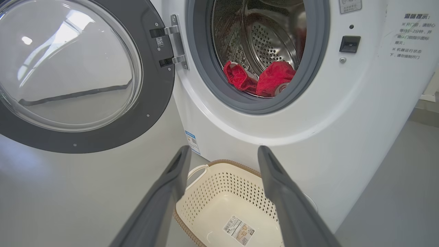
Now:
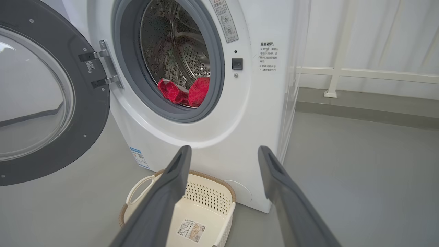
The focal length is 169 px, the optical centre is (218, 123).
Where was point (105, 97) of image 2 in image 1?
[170, 77]
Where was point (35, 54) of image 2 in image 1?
[111, 26]
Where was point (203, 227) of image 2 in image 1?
[252, 230]
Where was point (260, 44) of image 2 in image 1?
[405, 16]
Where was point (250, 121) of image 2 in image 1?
[351, 125]
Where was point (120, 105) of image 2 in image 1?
[183, 88]
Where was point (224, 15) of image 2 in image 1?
out of view
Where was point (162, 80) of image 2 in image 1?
[229, 63]
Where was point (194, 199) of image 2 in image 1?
[245, 197]
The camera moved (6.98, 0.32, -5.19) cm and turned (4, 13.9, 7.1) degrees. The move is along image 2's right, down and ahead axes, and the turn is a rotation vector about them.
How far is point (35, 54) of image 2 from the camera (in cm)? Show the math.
In image 1: (111, 26)
Lens distortion: too large to triangulate
Depth ~ 34.6 cm
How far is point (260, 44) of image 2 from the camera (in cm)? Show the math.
In image 1: (405, 16)
Lens distortion: too large to triangulate
Depth ~ 26.2 cm
